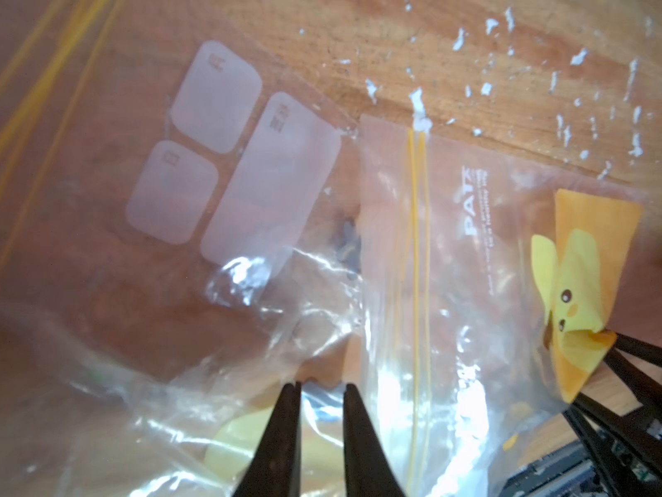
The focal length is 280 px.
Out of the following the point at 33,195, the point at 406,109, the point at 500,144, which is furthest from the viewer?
the point at 500,144

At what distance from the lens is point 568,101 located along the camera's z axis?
0.145 meters

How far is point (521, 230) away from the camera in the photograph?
0.154 meters

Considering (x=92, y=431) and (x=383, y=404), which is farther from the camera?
(x=383, y=404)

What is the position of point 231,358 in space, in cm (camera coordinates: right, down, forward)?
(-3.7, 3.8, 10.3)

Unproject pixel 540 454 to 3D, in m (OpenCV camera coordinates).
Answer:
(0.174, 0.161, 0.242)

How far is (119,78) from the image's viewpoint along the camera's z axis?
7.1 centimetres

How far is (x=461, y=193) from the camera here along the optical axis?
0.130 meters

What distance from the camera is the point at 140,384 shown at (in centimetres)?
9.1

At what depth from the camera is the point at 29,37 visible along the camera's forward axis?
6.2 centimetres

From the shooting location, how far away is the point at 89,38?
2.62 inches

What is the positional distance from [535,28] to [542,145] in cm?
5.0

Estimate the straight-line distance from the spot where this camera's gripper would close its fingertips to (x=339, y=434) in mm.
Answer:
50

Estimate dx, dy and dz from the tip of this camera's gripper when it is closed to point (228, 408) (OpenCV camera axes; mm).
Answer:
(-36, 9, 9)

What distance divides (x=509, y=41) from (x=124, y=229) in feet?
0.535

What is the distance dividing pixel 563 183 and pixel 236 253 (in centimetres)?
18.0

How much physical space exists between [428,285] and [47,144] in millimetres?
142

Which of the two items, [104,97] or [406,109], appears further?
[406,109]

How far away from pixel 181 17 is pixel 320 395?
0.134 m

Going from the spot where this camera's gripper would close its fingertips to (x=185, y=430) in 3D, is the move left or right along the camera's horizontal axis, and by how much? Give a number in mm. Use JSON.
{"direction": "left", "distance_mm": 50}

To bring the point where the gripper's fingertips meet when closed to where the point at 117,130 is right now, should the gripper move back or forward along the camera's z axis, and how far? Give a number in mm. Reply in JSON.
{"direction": "back", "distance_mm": 23}

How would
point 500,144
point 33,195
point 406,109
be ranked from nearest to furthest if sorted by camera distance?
point 33,195
point 406,109
point 500,144

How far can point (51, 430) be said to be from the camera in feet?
0.274

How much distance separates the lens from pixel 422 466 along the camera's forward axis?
6.56 inches

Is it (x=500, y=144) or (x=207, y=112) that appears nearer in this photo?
(x=207, y=112)

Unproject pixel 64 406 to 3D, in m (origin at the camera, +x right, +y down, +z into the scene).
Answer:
(-0.081, 0.045, 0.084)

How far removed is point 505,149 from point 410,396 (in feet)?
0.409
